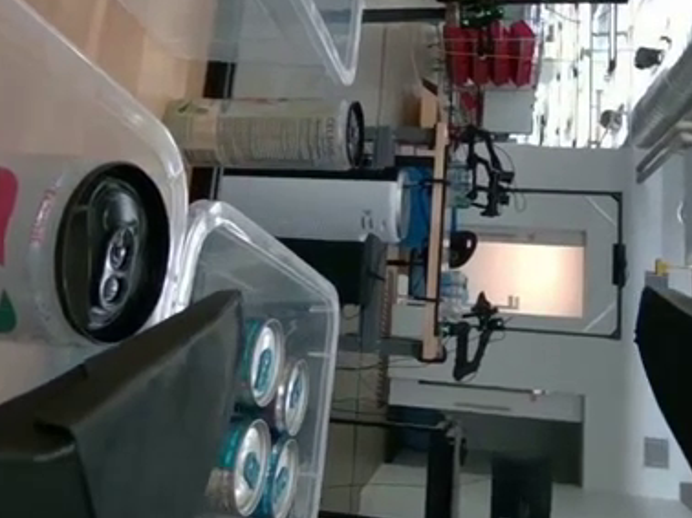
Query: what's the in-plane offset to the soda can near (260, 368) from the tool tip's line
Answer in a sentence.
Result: Adjust 3.2 inches left and 5.8 inches down.
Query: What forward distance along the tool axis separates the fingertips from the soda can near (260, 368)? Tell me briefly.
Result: Roughly 7.8 inches ahead of the tips.
